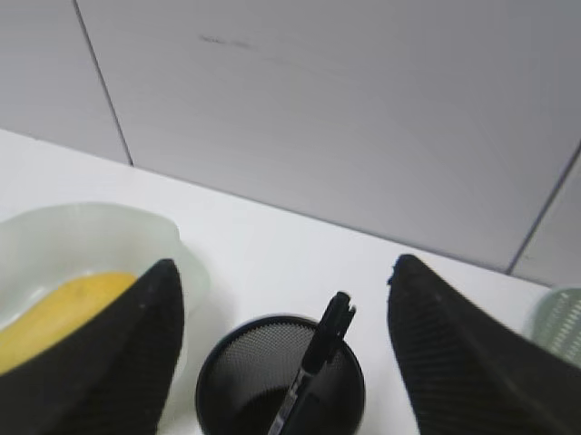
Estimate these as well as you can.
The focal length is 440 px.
Quick one: depth of pixel (64, 18)?
~35.3 centimetres
Range to pixel (432, 226)?
~35.4 centimetres
Distance to pixel (339, 60) exceeds distance to pixel (42, 369) by how much?
~21.7 centimetres
